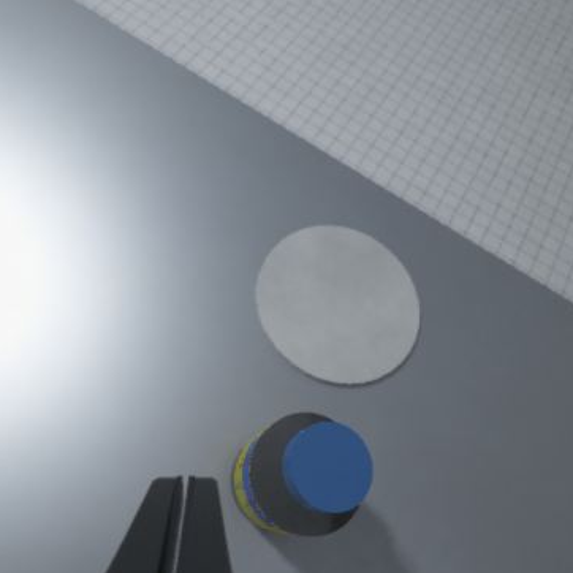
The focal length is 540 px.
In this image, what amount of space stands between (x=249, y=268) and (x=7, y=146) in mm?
172

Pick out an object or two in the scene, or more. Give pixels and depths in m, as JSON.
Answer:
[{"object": "bottle", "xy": [301, 475], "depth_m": 0.192}, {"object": "coaster", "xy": [337, 304], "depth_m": 0.326}]

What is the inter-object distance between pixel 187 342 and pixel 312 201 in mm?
126

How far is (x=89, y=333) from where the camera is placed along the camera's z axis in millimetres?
289

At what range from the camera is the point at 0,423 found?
0.26 m

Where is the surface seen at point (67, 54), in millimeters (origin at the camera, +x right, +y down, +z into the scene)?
(-155, -164, 357)

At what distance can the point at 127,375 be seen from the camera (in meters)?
0.29

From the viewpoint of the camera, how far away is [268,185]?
0.35 m

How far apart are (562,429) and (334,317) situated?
14.6cm

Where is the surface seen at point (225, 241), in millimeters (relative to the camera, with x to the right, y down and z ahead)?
(-38, -28, 330)

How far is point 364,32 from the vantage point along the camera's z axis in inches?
55.16

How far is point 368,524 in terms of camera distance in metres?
0.29

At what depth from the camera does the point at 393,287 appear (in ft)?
1.11

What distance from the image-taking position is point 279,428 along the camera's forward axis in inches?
8.70
